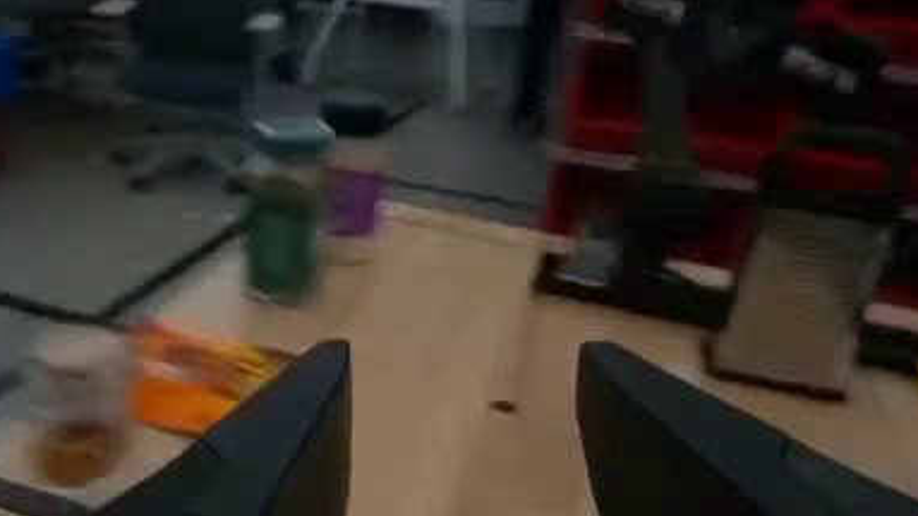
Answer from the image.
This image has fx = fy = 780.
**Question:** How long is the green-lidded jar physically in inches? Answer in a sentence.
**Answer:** The longest visible dimension of the green-lidded jar is 4.4in.

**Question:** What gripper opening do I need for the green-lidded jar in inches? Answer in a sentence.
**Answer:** The green-lidded jar is roughly 1.7in across.

